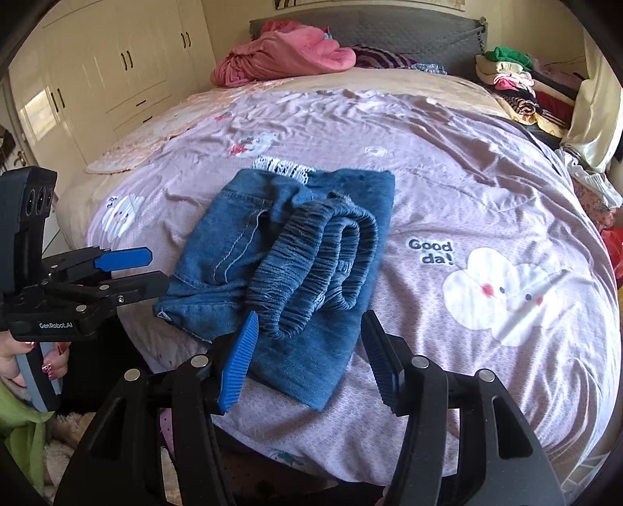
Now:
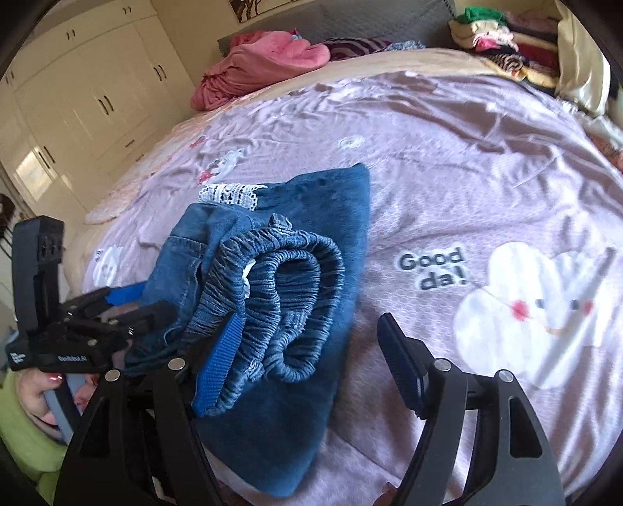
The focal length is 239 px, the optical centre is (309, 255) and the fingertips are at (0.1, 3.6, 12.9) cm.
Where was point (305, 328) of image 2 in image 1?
[350, 274]
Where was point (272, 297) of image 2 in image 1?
[336, 246]
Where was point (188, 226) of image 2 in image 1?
[245, 185]
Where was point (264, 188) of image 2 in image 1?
[313, 171]
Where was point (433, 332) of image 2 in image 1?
[430, 289]
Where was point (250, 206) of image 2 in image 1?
[302, 182]
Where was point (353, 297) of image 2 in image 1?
[379, 259]
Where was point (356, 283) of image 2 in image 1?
[381, 250]
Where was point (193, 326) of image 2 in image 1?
[264, 266]
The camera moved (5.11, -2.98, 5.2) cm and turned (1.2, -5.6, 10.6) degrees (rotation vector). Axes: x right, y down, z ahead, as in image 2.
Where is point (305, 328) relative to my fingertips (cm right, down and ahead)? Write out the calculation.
Same point in image 1: (350, 274)
Lens distortion: small
Corrected for the turn = (350, 274) rotated by (-1.2, 5.6, -10.6) degrees = (378, 269)
Shift in x = 378 - 305 = 73 px
Pixels from centre = 378 - 309 = 69 px
Depth = (focal length · move right - pixels from centre · move ahead) / shift = (239 · 5.11 - 69 · 5.2) / 73 = (1221.29 - 358.8) / 73 = 862.49 / 73 = 11.8 cm
Right of the camera = (x - centre x) · depth / focal length = (305 - 309) · 11.8 / 239 = -0.2 cm
Down from the camera = (y - centre y) · depth / focal length = (328 - 255) · 11.8 / 239 = 3.6 cm
Offset = (right, down, depth) - fingertips = (-0.2, 3.6, 11.8) - (0.1, 3.6, 12.9) = (-0.3, 0.0, -1.1) cm
If I closed now, would that point be between the fingertips? yes
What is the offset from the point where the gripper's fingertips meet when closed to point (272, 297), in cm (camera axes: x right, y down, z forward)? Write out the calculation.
Same point in image 1: (336, 246)
Lens distortion: small
Corrected for the turn = (336, 246) rotated by (-1.2, 5.6, -10.6) degrees = (358, 244)
Shift in x = 358 - 272 = 86 px
Pixels from centre = 358 - 309 = 49 px
Depth = (focal length · move right - pixels from centre · move ahead) / shift = (239 · 5.11 - 49 · 5.2) / 86 = (1221.29 - 254.8) / 86 = 966.49 / 86 = 11.2 cm
Right of the camera = (x - centre x) · depth / focal length = (272 - 309) · 11.2 / 239 = -1.7 cm
Down from the camera = (y - centre y) · depth / focal length = (297 - 255) · 11.2 / 239 = 2.0 cm
Offset = (right, down, depth) - fingertips = (-1.7, 2.0, 11.2) - (0.1, 3.6, 12.9) = (-1.8, -1.6, -1.7) cm
If I closed now, would that point be between the fingertips? no
